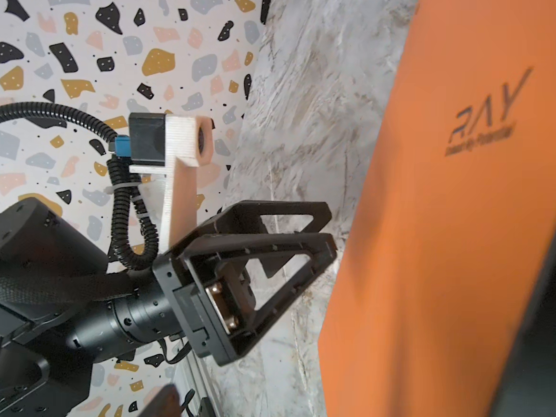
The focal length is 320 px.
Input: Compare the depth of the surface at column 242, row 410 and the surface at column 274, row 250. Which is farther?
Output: surface at column 242, row 410
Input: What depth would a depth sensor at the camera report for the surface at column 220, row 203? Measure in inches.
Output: 27.4
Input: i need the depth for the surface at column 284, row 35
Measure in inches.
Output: 20.1
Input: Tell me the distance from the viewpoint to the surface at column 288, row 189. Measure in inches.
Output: 16.5
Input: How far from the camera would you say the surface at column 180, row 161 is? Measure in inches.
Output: 7.8
